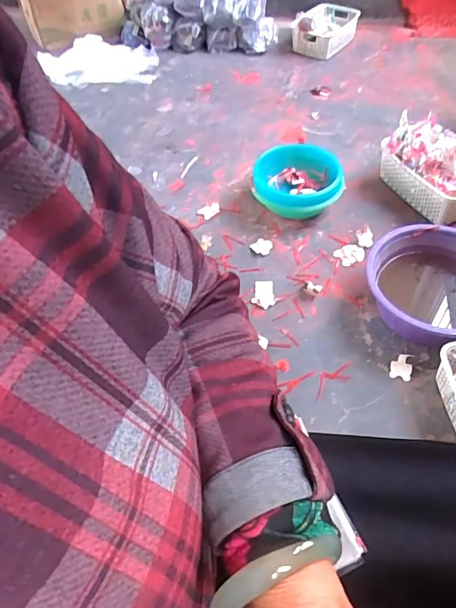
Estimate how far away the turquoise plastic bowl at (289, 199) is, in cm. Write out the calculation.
Edges: (251, 181), (344, 181)
Real size ≈ 24.5 cm
Apparent size = 344 − 251 = 93 px
Focal length ≈ 430 px
Distance = focal length × real size / apparent size = 430 × 24.5 / 93 = 113.3 cm
